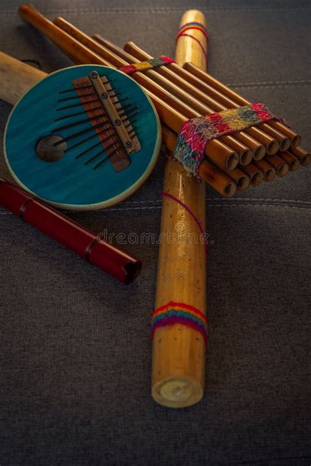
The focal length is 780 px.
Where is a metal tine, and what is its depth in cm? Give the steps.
Location: (87, 121)
Edge pixels: (52, 130), (138, 112)
Span in the image = √((138 − 52)² + (130 − 112)²) = 88 px
Actual span ≈ 9.4 cm
Depth = focal length × actual span ÷ span in the image = 780 × 9.4 ÷ 88 = 83.3 cm
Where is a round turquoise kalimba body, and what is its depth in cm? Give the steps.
Location: (69, 168)
Edge pixels: (5, 138), (159, 150)
Span in the image = √((159 − 5)² + (150 − 138)²) = 154 px
Actual span ≈ 16.3 cm
Depth = focal length × actual span ÷ span in the image = 780 × 16.3 ÷ 154 = 82.6 cm
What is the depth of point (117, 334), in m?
0.74
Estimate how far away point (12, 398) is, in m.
0.70
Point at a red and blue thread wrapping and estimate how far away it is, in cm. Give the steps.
Location: (146, 65)
Edge pixels: (120, 71), (174, 59)
Span in the image = √((174 − 120)² + (71 − 59)²) = 55 px
Actual span ≈ 6.3 cm
Depth = focal length × actual span ÷ span in the image = 780 × 6.3 ÷ 55 = 89.3 cm
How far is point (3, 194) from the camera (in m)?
0.81
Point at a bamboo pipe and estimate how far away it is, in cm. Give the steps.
Location: (181, 272)
Edge pixels: (178, 407), (191, 10)
Span in the image = √((191 − 178)² + (407 − 10)²) = 397 px
Actual span ≈ 37.2 cm
Depth = focal length × actual span ÷ span in the image = 780 × 37.2 ÷ 397 = 73.1 cm
